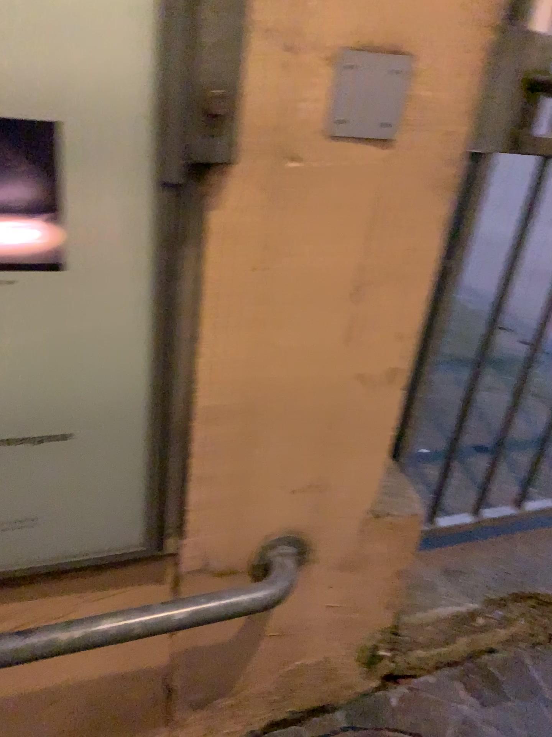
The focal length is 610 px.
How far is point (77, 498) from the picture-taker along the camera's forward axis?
2.68ft

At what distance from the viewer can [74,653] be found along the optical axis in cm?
97

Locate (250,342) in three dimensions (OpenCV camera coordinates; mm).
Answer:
(-32, -23, 794)

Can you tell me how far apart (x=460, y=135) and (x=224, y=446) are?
51 cm

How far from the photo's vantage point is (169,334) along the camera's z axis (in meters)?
0.76

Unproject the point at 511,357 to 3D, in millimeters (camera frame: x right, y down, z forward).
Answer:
(962, -14, 2488)

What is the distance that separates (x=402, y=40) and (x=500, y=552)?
1.19 m

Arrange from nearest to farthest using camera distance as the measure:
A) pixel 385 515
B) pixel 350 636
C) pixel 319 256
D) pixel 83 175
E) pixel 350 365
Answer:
pixel 83 175
pixel 319 256
pixel 350 365
pixel 385 515
pixel 350 636

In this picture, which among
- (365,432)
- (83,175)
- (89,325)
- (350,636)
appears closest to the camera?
(83,175)

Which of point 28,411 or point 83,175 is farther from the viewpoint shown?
point 28,411

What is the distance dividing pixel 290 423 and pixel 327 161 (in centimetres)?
37

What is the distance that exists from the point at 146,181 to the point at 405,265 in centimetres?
36

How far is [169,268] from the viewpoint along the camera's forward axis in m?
0.72

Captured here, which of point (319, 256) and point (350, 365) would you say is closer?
point (319, 256)

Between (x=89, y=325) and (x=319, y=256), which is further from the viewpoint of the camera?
(x=319, y=256)

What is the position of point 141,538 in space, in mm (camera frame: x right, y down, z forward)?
(-195, 258, 890)

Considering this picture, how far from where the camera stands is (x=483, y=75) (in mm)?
753

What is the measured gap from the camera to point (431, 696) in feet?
4.34

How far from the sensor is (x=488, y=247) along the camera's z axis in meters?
2.78

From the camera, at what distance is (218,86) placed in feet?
2.05

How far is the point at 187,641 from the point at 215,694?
0.17m

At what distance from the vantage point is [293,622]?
1.12m

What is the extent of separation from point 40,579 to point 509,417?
5.27 feet
